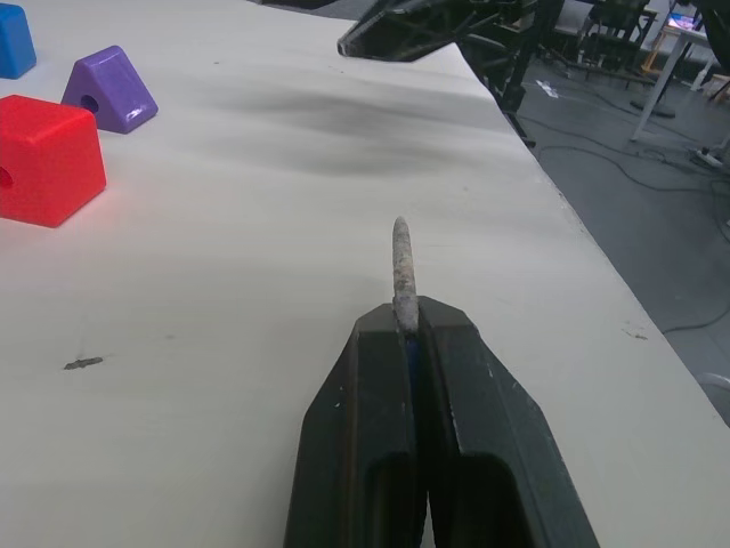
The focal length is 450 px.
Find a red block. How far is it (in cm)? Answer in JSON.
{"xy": [51, 166], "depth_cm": 13.2}
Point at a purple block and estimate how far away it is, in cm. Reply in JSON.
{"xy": [105, 86], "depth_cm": 18.7}
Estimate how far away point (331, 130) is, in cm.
24.0
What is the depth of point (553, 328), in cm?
14.2
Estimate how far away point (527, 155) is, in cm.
26.2
